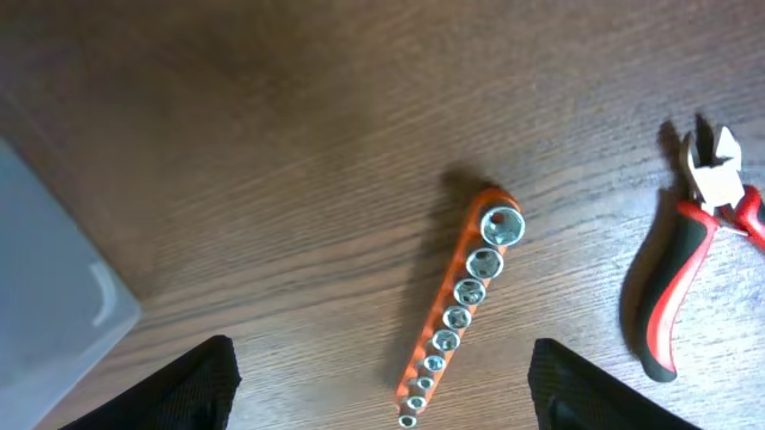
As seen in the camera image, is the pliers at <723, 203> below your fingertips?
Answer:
No.
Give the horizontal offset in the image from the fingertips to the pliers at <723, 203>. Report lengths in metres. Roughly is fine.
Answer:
Just about 0.13 m to the right.
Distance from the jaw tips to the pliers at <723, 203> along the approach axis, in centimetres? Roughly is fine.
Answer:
Close to 6 cm.
